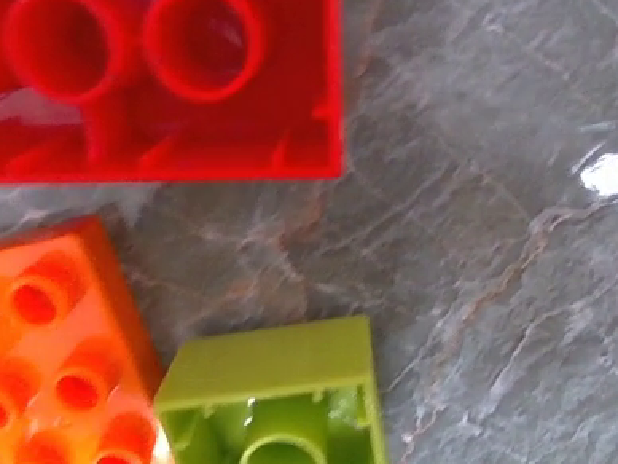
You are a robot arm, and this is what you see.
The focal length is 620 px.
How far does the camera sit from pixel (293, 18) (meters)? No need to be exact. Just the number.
0.09
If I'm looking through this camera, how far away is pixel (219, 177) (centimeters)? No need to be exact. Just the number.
8
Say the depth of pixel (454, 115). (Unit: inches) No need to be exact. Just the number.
4
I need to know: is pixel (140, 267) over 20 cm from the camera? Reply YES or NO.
NO
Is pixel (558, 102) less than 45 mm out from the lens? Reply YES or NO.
NO
